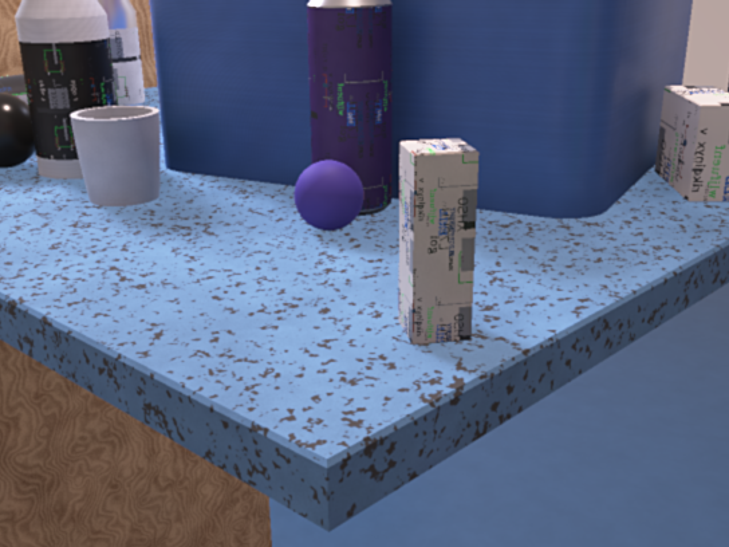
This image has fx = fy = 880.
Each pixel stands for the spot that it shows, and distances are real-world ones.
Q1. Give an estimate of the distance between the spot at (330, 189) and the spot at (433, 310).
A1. 0.165 m

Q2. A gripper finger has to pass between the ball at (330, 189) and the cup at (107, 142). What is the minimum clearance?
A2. 0.123 m

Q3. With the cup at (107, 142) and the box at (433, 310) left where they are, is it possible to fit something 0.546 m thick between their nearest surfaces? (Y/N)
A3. N

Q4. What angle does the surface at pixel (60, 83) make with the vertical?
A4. 0°

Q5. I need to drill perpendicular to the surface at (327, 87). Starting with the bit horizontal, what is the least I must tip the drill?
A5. 0°

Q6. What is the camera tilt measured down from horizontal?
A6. 20°

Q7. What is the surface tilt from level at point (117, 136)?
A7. 87°

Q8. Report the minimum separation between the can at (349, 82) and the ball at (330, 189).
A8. 0.005 m

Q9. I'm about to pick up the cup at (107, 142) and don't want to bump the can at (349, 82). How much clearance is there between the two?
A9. 0.110 m

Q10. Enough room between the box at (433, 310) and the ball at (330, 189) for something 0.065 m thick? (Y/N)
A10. Y

